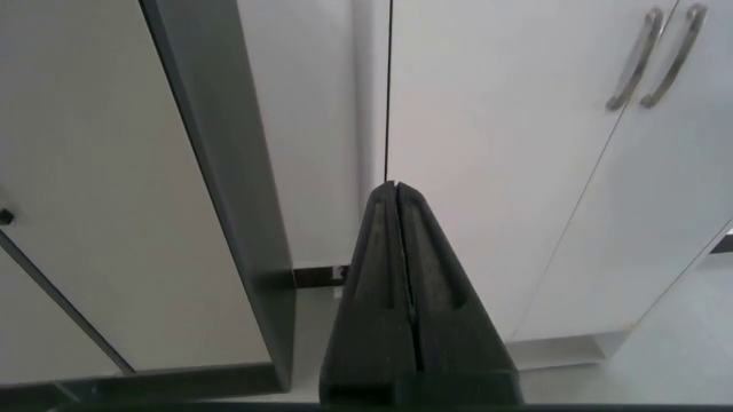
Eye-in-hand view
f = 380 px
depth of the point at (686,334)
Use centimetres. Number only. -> 67.1
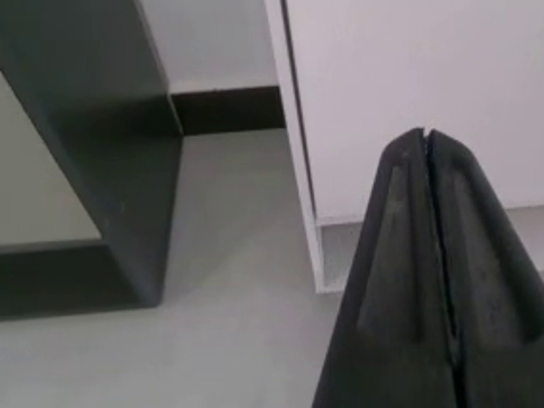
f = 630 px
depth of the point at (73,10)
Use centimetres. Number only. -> 57.8
